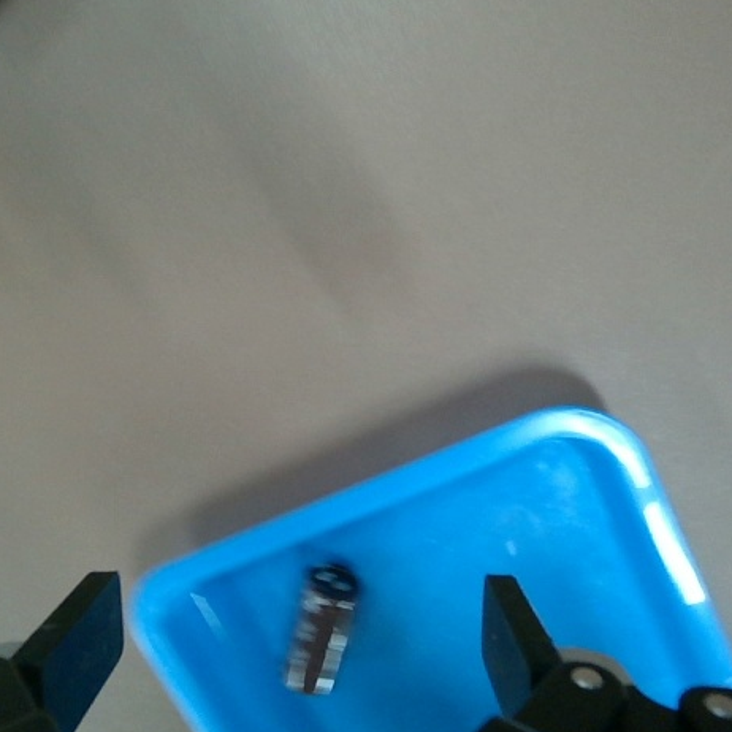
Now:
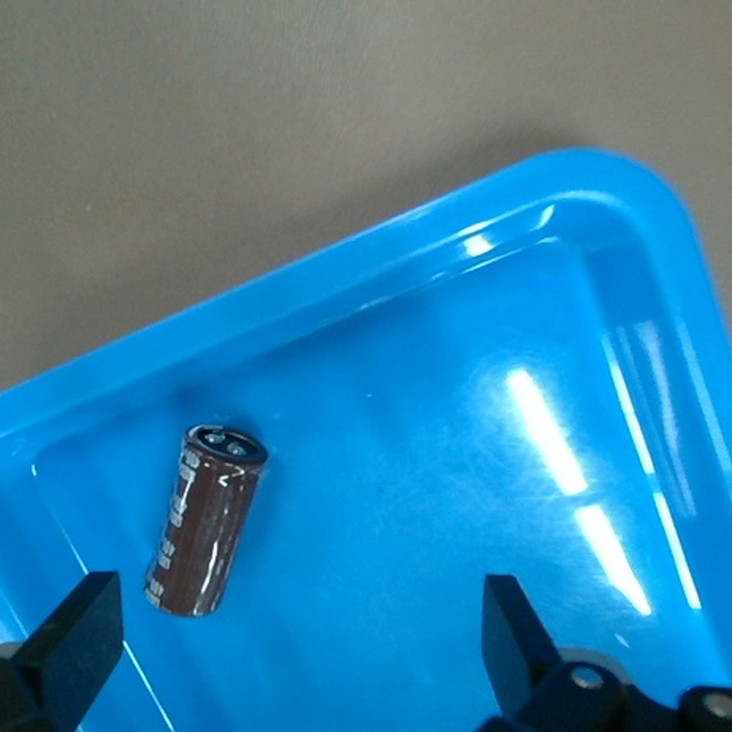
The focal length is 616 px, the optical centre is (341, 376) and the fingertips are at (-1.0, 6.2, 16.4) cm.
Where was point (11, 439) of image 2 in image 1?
[187, 585]
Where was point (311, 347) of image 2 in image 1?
[390, 513]
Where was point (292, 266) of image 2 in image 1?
[379, 476]
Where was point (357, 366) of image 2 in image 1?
[423, 523]
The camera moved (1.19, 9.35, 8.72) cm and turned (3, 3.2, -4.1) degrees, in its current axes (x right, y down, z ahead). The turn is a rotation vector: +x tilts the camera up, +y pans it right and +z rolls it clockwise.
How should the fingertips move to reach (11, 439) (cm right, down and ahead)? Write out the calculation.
Same point in image 1: (187, 585)
Lens distortion: small
Corrected for the turn = (187, 585) rotated by (-3, -3.2, 4.1) degrees = (130, 612)
Disparity in y = 612 - 439 = 173 px
Pixels from centre = 612 - 376 = 236 px
Depth = (focal length * move down - pixels from centre * move ahead) / disparity = (616 * 9.35 - 236 * 8.72) / 173 = (5759.6 - 2057.92) / 173 = 3701.68 / 173 = 21.4 cm
Right of the camera = (x - centre x) * depth / focal length = (11 - 341) * 21.4 / 616 = -11.5 cm
Down from the camera = (y - centre y) * depth / focal length = (439 - 376) * 21.4 / 616 = 2.2 cm
Offset = (right, down, depth) - fingertips = (-11.5, 2.2, 21.4) - (-1.0, 6.2, 16.4) = (-10.5, -4.0, 5.0) cm
Between the fingers? no
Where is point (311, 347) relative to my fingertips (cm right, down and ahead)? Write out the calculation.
Same point in image 1: (390, 513)
Lens distortion: small
Corrected for the turn = (390, 513) rotated by (-3, -3.2, 4.1) degrees = (345, 549)
Disparity in y = 549 - 347 = 202 px
Pixels from centre = 549 - 376 = 173 px
Depth = (focal length * move down - pixels from centre * move ahead) / disparity = (616 * 9.35 - 173 * 8.72) / 202 = (5759.6 - 1508.56) / 202 = 4251.04 / 202 = 21.0 cm
Right of the camera = (x - centre x) * depth / focal length = (311 - 341) * 21.0 / 616 = -1.0 cm
Down from the camera = (y - centre y) * depth / focal length = (347 - 376) * 21.0 / 616 = -1.0 cm
Offset = (right, down, depth) - fingertips = (-1.0, -1.0, 21.0) - (-1.0, 6.2, 16.4) = (0.0, -7.2, 4.6) cm
Between the fingers? no
